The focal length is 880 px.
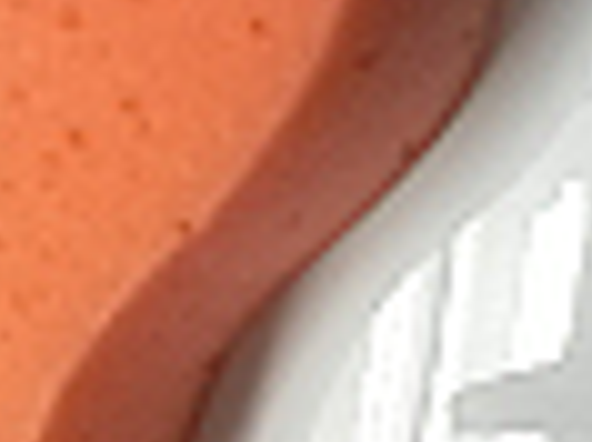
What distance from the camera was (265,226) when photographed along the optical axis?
15.6cm

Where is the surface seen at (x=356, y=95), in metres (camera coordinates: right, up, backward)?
(0.009, 0.020, -0.147)

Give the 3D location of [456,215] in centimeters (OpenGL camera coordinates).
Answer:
(2.9, 0.1, -16.6)

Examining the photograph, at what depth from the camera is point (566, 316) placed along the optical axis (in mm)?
158

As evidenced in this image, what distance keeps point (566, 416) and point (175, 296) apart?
2.80 inches

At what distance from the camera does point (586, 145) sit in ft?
0.513

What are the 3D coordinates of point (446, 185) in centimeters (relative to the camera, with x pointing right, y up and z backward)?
(2.7, 0.6, -16.6)

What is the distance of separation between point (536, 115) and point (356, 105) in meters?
0.033

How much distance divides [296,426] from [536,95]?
0.079 metres

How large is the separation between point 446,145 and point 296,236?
0.031 m

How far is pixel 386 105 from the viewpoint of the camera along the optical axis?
15.2 centimetres

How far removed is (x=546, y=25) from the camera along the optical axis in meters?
0.158

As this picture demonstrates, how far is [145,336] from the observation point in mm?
160

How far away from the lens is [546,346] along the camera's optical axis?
0.525 ft

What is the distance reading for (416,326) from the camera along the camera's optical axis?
170 millimetres

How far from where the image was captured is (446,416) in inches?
6.62
